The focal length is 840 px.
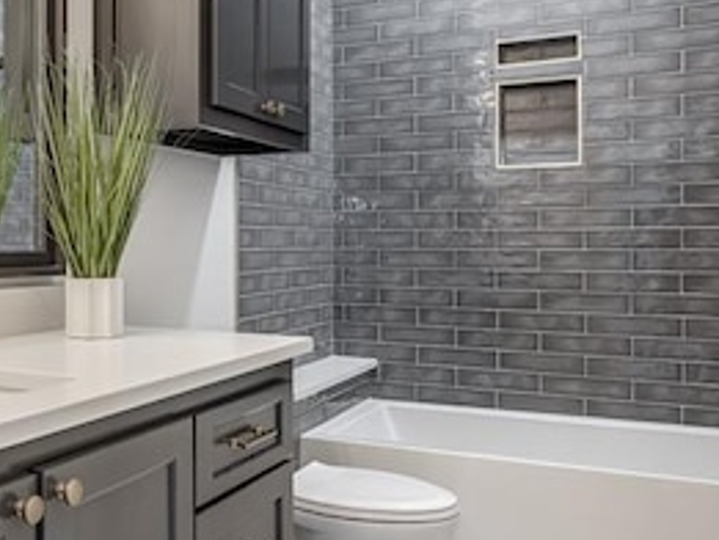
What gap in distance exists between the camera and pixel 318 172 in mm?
3604

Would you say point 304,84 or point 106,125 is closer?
point 106,125

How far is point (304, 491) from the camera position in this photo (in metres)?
2.35

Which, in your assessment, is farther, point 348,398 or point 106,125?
point 348,398

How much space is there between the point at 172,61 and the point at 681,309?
2.25 metres

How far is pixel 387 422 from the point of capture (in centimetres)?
357

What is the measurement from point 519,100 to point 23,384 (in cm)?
272

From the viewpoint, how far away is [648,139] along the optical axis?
11.3 ft

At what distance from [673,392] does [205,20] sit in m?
2.32

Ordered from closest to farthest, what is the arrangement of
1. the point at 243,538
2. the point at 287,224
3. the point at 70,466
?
1. the point at 70,466
2. the point at 243,538
3. the point at 287,224

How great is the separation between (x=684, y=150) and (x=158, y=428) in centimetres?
267

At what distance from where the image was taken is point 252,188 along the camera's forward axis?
2.96 metres

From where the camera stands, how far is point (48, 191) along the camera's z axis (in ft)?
5.69

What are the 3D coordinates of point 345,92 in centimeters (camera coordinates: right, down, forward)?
(-8, -78, 376)

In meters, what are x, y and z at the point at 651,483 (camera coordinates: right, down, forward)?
(0.80, 0.61, 2.69)

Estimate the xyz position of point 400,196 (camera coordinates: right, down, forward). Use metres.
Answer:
(0.15, -0.31, 3.70)

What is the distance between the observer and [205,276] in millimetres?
2583

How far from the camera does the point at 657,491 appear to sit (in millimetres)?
2681

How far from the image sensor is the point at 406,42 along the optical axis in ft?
12.0

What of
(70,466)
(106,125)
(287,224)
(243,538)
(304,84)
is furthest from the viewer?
(287,224)

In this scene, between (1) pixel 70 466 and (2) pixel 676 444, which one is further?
(2) pixel 676 444

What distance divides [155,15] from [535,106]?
2.00 metres

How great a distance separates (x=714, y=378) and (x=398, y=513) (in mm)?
1610
